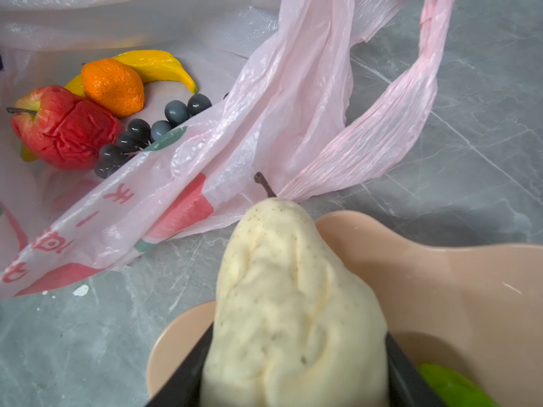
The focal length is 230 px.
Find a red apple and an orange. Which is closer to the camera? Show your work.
Red apple: at (62, 126), depth ≈ 19.3 cm
Orange: at (112, 83), depth ≈ 22.6 cm
Depths: 19.3 < 22.6
Closer to the camera: red apple
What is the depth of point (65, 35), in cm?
20.6
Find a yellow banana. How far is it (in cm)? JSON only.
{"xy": [155, 64], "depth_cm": 25.5}
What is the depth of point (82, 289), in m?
0.193
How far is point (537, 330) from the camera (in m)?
0.106
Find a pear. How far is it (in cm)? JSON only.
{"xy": [298, 348], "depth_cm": 6.0}
